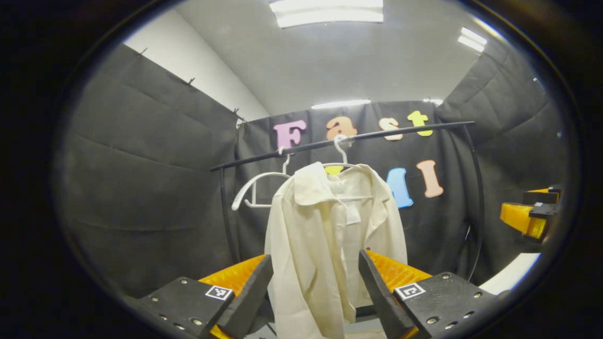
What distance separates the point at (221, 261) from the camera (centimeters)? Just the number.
91.4
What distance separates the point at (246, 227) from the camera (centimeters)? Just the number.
116.4
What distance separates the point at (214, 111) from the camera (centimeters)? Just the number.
124.0
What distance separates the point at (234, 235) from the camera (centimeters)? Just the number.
110.1
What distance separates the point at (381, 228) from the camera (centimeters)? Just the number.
44.5
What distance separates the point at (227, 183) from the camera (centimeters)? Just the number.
118.6
